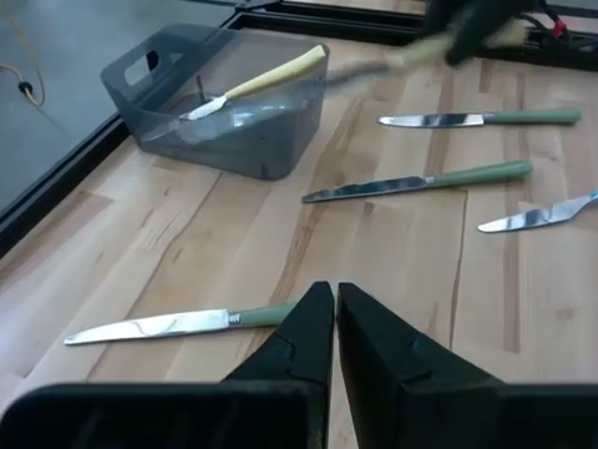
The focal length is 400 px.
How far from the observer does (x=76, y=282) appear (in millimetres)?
314

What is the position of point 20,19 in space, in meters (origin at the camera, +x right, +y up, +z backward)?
(-2.051, 1.510, -2.949)

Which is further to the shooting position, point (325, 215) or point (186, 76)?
point (186, 76)

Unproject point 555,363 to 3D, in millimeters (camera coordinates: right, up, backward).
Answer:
(168, -91, -262)

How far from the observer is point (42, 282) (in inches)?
12.39

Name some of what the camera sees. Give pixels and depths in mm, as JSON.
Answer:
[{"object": "green-handled knife", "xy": [194, 326], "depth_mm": 284}]

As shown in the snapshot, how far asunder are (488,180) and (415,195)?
0.07 m

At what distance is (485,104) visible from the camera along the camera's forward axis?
0.47m

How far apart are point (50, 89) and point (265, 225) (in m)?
2.50

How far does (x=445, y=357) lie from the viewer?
65mm

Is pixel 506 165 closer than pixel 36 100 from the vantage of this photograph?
Yes

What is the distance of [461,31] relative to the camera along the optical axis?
18.9cm

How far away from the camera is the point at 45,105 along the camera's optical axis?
2.17 metres

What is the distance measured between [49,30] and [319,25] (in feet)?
9.94

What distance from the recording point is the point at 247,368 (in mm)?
62

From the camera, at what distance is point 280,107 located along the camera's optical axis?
354mm

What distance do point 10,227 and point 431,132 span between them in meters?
0.41

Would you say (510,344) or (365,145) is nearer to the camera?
(510,344)
